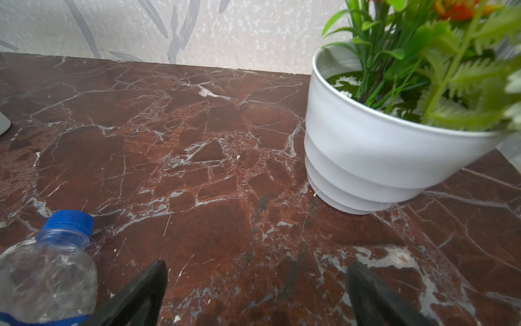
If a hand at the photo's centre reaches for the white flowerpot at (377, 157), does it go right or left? right
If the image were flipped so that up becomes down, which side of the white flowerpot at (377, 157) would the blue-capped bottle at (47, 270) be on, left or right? left
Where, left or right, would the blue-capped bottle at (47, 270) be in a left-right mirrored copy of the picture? right
